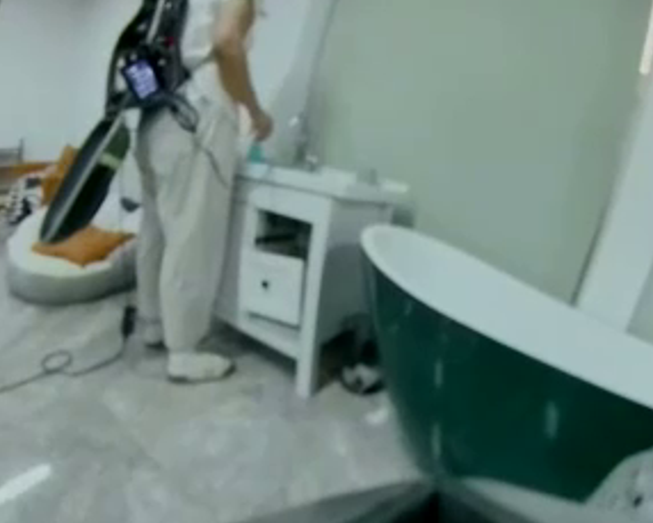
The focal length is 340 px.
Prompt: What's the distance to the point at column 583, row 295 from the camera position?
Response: ~1071 mm

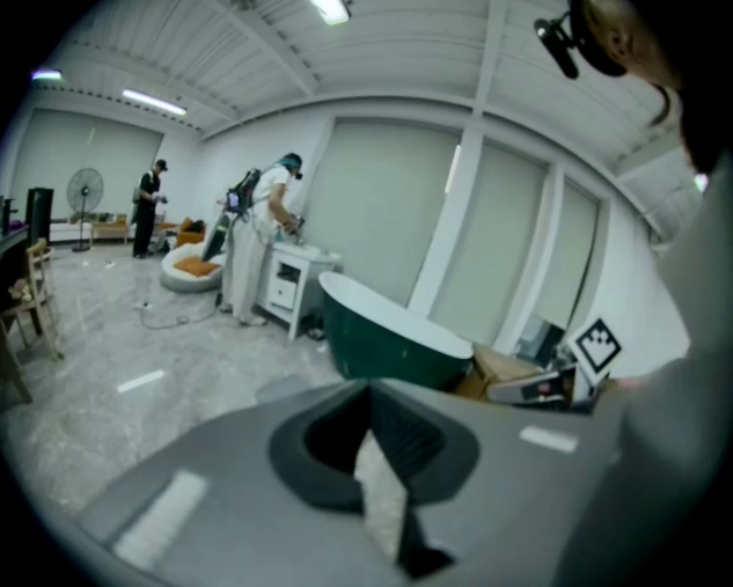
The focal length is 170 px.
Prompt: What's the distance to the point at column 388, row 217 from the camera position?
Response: ~1776 mm

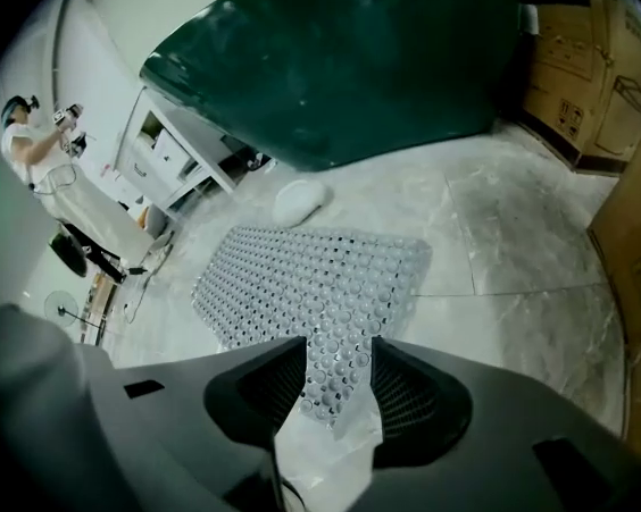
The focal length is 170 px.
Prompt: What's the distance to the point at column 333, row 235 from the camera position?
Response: ~397 mm

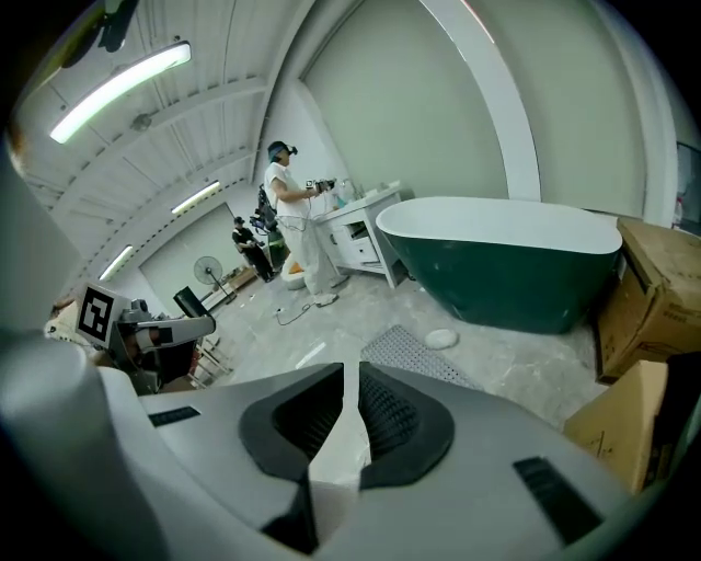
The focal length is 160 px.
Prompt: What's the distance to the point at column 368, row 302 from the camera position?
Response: ~1472 mm

